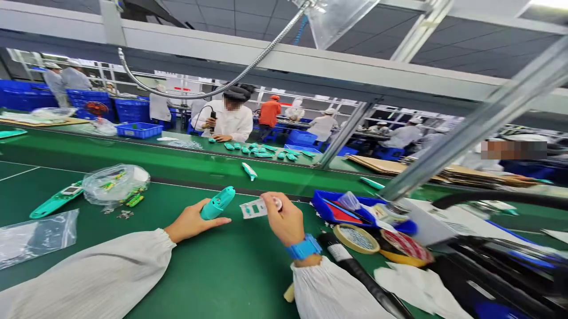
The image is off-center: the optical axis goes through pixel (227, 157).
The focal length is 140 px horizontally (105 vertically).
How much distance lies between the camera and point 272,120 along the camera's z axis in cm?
323.7

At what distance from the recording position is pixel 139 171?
38.6 cm

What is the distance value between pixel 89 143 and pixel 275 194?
1.16 meters

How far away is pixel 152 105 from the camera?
3101mm

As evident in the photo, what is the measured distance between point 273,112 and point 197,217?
3.42 meters

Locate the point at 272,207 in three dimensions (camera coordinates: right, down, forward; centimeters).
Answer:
(8.5, 12.4, 26.2)

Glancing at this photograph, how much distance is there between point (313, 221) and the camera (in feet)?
1.27

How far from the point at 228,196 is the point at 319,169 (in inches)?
29.61

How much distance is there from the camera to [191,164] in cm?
118.0

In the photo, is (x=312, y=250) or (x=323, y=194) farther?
(x=323, y=194)

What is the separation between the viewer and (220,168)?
1.16m

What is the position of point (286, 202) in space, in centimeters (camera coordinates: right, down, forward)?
(11.1, 11.0, 25.9)

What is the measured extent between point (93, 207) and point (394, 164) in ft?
5.04

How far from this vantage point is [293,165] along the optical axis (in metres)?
0.82

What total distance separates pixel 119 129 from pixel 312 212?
3.457 ft

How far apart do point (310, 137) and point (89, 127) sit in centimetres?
354.3

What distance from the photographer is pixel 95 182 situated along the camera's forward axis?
37.1 cm

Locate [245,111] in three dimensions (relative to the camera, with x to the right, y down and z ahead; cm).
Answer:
(15.3, -50.0, 114.4)

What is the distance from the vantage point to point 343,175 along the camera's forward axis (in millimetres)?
770
